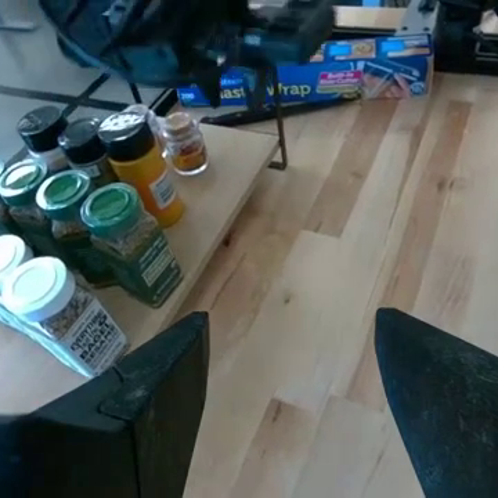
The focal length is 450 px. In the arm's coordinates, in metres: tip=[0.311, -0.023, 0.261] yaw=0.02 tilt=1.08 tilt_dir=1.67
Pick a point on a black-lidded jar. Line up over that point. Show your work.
Black-lidded jar: pixel (82, 144)
Spot straight below the gripper: below the image
Error right in the image ≈ -0.172 m
Error up in the image ≈ 0.269 m
Image right, in the arm's axes = (cos(yaw), sin(yaw)) = (cos(0.02), sin(0.02)) = (1.000, 0.020)
Image up, in the arm's axes = (-sin(yaw), cos(yaw)) = (-0.020, 1.000)
Move = error right * image right + error up * image up = -0.172 * (1.000, 0.020) + 0.269 * (-0.020, 1.000) = (-0.177, 0.266) m
Goal = tip + move = (0.311, -0.023) + (-0.177, 0.266) = (0.134, 0.243) m
Length of the move = sqrt((-0.177)^2 + 0.266^2) = 0.320 m
Lined up before moving (within 0.02 m)? 0.320 >= 0.02, so no
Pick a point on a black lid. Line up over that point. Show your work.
Black lid: pixel (42, 125)
Spot straight below the gripper: below the image
Error right in the image ≈ -0.214 m
Error up in the image ≈ 0.299 m
Image right, in the arm's axes = (cos(yaw), sin(yaw)) = (cos(0.02), sin(0.02)) = (1.000, 0.020)
Image up, in the arm's axes = (-sin(yaw), cos(yaw)) = (-0.020, 1.000)
Move = error right * image right + error up * image up = -0.214 * (1.000, 0.020) + 0.299 * (-0.020, 1.000) = (-0.220, 0.295) m
Goal = tip + move = (0.311, -0.023) + (-0.220, 0.295) = (0.091, 0.272) m
Length of the move = sqrt((-0.220)^2 + 0.295^2) = 0.368 m
Lined up before moving (within 0.02 m)? 0.368 >= 0.02, so no
